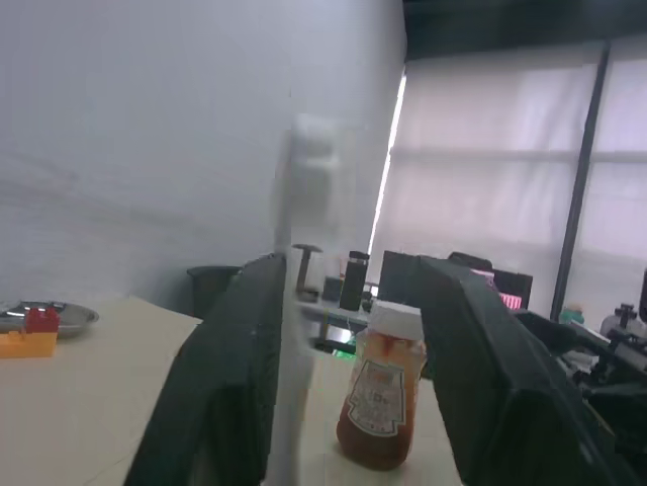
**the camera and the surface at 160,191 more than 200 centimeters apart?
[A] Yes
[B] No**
B

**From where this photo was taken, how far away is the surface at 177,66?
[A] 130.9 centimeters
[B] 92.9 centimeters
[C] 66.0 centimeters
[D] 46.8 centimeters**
B

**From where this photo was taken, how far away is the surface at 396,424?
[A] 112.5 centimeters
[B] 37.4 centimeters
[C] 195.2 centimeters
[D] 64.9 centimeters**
B

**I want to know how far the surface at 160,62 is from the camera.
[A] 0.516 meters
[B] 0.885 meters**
B

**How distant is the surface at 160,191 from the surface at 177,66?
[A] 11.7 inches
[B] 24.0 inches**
A

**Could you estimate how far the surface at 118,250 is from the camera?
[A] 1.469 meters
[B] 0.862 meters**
B

